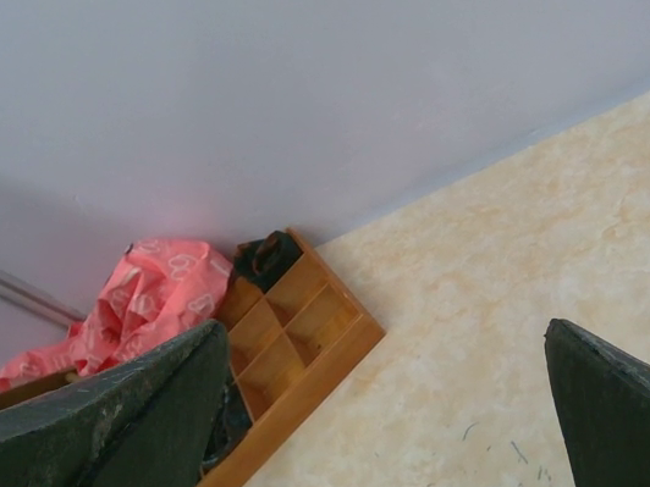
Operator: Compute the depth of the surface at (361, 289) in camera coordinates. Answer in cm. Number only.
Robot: 69.2
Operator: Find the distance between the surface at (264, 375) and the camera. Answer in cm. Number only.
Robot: 68.2
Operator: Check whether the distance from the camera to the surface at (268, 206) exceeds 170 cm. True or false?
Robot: False.
